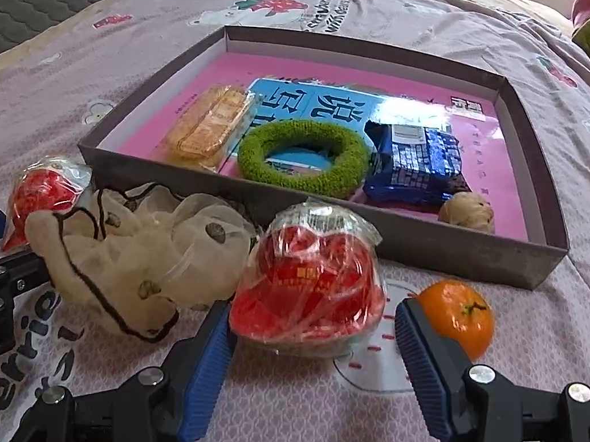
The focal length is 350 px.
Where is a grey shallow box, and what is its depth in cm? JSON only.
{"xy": [539, 183], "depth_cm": 20.1}
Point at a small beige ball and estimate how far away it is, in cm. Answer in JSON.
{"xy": [468, 212], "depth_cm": 16.5}
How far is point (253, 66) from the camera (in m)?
0.317
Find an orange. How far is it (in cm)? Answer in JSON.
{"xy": [456, 317], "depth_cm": 12.7}
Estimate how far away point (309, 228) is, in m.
0.123
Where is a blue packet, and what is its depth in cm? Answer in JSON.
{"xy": [414, 166], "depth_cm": 18.7}
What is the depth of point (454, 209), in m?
0.169
